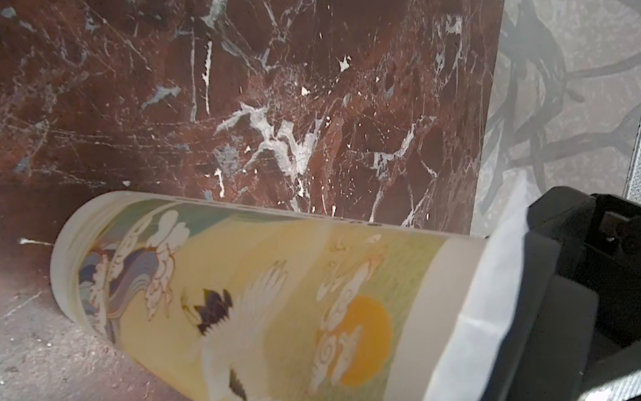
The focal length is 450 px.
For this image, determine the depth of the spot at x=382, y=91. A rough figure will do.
Approximately 15 inches.
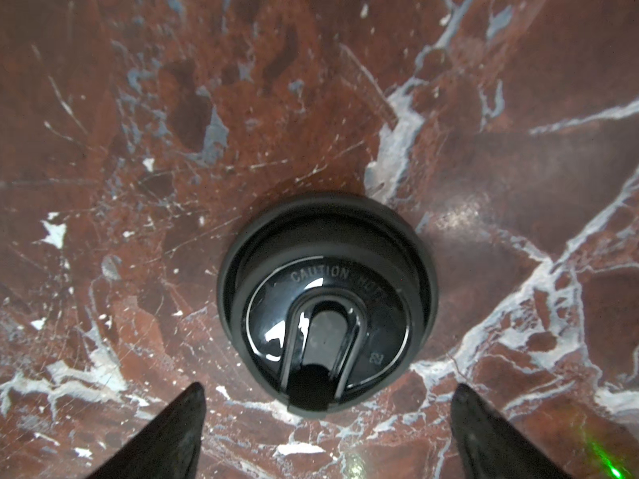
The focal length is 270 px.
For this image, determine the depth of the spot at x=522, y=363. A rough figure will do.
Approximately 5 inches.
